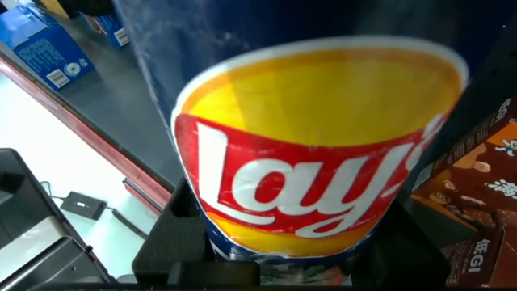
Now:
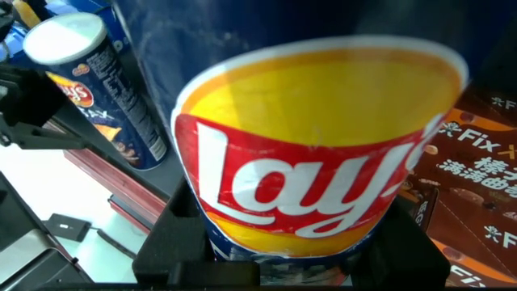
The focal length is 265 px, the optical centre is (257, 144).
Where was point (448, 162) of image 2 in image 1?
[501, 182]
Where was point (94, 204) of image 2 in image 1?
[110, 185]
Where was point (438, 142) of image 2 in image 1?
[491, 159]
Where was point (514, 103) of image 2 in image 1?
out of view
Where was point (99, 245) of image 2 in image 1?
[114, 225]
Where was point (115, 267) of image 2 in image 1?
[129, 248]
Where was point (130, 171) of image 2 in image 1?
[143, 165]
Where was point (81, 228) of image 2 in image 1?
[97, 207]
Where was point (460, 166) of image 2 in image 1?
[515, 188]
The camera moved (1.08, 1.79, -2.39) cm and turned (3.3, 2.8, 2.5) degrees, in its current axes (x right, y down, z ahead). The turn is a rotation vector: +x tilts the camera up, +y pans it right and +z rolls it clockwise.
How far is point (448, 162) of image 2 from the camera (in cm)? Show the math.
In image 1: (501, 182)
Lens distortion: small
Corrected for the turn = (501, 182) rotated by (-3.3, -2.8, -2.5) degrees = (482, 186)
Disparity in x = 482 - 448 = 34 px
Pixels from centre = 482 - 257 = 225 px
Depth = (focal length · move right - pixels from centre · move ahead) / disparity = (265 · 1.08 - 225 · (-2.39)) / 34 = (286.2 - (-537.75)) / 34 = 823.95 / 34 = 24.2 cm
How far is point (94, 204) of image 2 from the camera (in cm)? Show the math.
In image 1: (110, 185)
Lens distortion: small
Corrected for the turn = (110, 185) rotated by (-3.3, -2.8, -2.5) degrees = (93, 209)
Disparity in y = 209 - 204 = 5 px, too small to triangulate
Depth ≈ 127.1 cm
